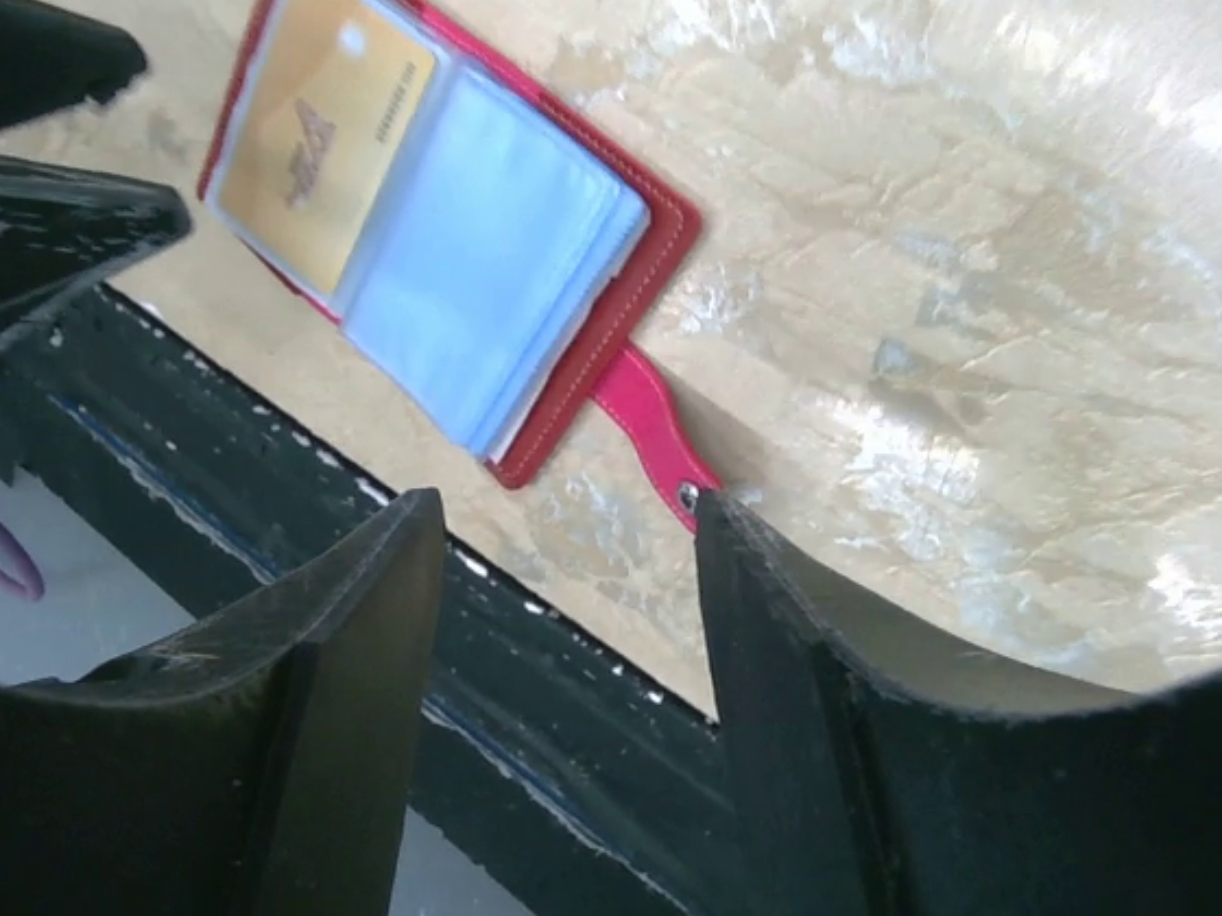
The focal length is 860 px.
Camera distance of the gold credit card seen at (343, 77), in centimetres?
25.1 cm

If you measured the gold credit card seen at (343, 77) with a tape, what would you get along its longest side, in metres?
0.084 m

